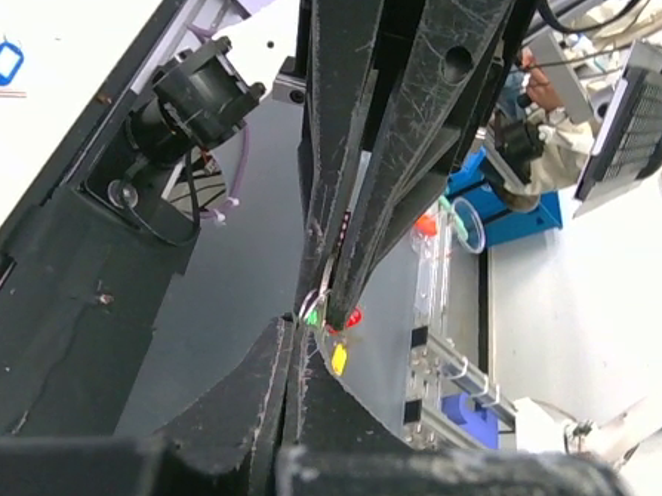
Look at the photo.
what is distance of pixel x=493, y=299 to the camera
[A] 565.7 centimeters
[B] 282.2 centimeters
B

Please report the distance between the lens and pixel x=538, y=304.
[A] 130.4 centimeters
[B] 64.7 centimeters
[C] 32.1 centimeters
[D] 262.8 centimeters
D

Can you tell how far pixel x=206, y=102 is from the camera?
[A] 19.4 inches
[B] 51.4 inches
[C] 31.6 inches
A

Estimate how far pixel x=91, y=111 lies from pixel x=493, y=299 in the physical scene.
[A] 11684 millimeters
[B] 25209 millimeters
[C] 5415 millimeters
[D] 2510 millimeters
D

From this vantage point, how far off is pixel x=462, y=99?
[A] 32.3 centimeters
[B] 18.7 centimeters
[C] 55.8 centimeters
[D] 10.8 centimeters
B

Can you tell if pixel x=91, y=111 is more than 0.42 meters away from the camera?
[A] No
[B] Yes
B

